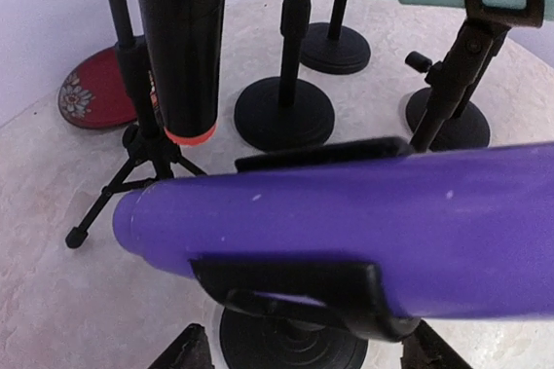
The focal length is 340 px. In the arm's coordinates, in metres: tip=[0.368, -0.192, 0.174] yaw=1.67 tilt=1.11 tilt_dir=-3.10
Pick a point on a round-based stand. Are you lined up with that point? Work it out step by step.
Round-based stand: pixel (283, 362)
Going straight down, the gripper lands at: (306, 339)
Error right in the picture ≈ 0.001 m
Error up in the picture ≈ 0.007 m, after correcting for the viewing angle (in raw pixels, the point is below the landing spot)
Picture right, in the arm's axes = (cos(yaw), sin(yaw)) = (cos(1.67), sin(1.67)) = (-0.099, 0.995)
Picture up, in the arm's axes = (-sin(yaw), cos(yaw)) = (-0.995, -0.099)
Move = error right × picture right + error up × picture up = 0.001 × (-0.099, 0.995) + 0.007 × (-0.995, -0.099) = (-0.007, 0.000) m
Target = tip + move = (0.368, -0.192) + (-0.007, 0.000) = (0.361, -0.192) m
Distance to move = √((-0.007)² + 0.000²) = 0.007 m
Lined up (within 0.02 m)? 0.007 < 0.02, so yes
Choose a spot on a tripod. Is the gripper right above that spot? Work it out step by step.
Tripod: pixel (147, 143)
Going straight down, the gripper lands at: (306, 339)
Error right in the picture ≈ -0.109 m
Error up in the picture ≈ 0.147 m
Picture right, in the arm's axes = (cos(yaw), sin(yaw)) = (cos(1.67), sin(1.67)) = (-0.099, 0.995)
Picture up, in the arm's axes = (-sin(yaw), cos(yaw)) = (-0.995, -0.099)
Move = error right × picture right + error up × picture up = -0.109 × (-0.099, 0.995) + 0.147 × (-0.995, -0.099) = (-0.135, -0.123) m
Target = tip + move = (0.368, -0.192) + (-0.135, -0.123) = (0.233, -0.315) m
Distance to move = √((-0.135)² + (-0.123)²) = 0.183 m
Lined up (within 0.02 m)? 0.183 ≥ 0.02, so no
